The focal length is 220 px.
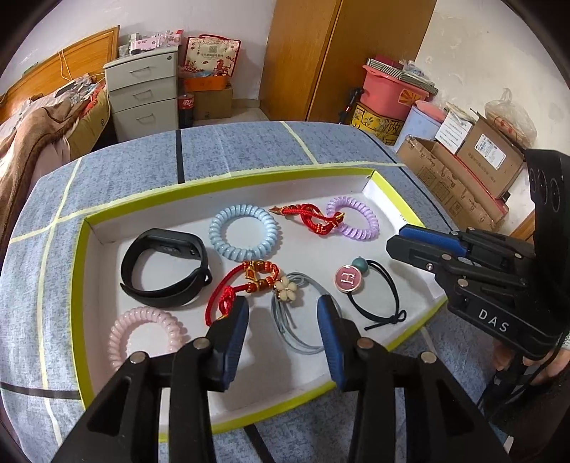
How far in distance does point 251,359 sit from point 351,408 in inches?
2.97

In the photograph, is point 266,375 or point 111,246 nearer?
point 266,375

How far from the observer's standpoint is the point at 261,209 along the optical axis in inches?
7.01

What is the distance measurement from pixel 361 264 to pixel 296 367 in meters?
0.09

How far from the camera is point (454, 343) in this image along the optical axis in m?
0.14

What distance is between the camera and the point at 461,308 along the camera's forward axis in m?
0.08

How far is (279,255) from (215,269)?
0.05 metres

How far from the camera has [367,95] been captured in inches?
31.27

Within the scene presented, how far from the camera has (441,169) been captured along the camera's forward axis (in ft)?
1.64

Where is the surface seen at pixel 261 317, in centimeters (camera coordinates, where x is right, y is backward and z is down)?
(-1.3, -13.5, 4.7)

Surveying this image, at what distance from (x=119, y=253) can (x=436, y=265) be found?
229 mm

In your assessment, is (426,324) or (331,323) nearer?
(331,323)

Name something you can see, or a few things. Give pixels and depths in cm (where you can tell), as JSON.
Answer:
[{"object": "teal bead", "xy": [359, 263], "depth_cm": 16.0}, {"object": "red knotted cord", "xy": [310, 219]}, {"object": "pink round button", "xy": [347, 279], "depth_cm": 15.4}, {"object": "black elastic hair tie", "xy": [379, 296]}]

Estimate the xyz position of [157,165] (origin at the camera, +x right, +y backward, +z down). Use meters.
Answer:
(-0.137, -0.202, -0.088)

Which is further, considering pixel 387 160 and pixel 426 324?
pixel 387 160

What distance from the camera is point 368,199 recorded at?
228mm

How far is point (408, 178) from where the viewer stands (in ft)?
0.93

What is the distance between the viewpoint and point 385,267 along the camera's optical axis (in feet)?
0.58
